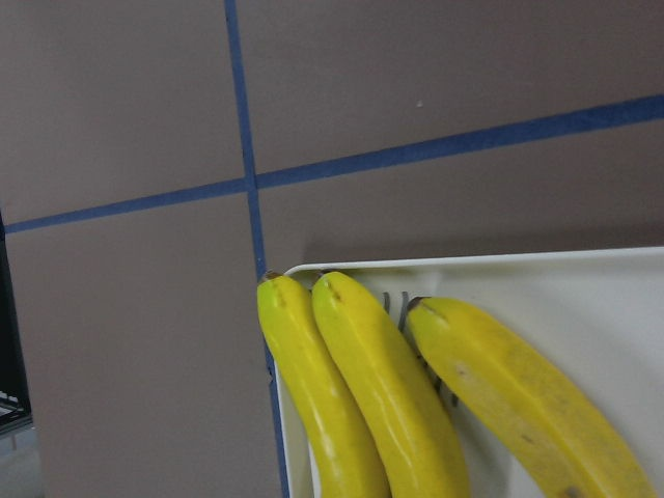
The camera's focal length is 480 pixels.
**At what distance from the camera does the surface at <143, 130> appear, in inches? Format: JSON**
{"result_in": 15.4}

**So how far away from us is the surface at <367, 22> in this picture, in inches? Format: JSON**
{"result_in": 10.5}

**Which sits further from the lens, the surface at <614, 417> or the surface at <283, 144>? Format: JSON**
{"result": "surface at <283, 144>"}

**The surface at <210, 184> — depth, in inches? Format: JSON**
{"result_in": 14.0}

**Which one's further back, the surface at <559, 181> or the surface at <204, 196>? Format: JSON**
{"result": "surface at <204, 196>"}

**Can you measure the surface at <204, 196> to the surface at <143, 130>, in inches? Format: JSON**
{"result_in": 3.4}

